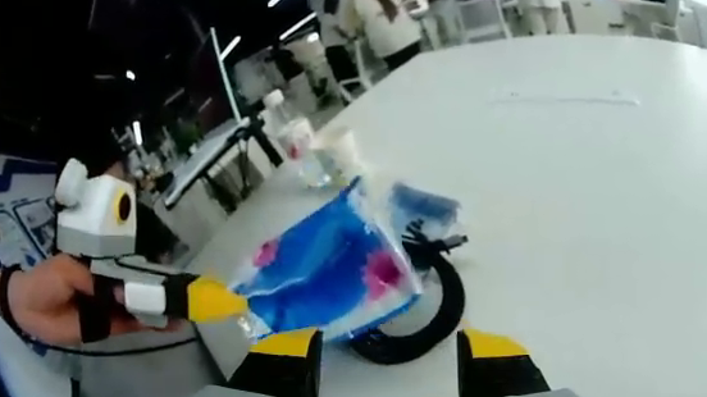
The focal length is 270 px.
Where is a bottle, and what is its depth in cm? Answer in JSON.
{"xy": [291, 129], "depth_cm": 39.2}
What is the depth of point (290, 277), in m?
0.176
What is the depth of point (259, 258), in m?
0.223
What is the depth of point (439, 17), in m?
2.830
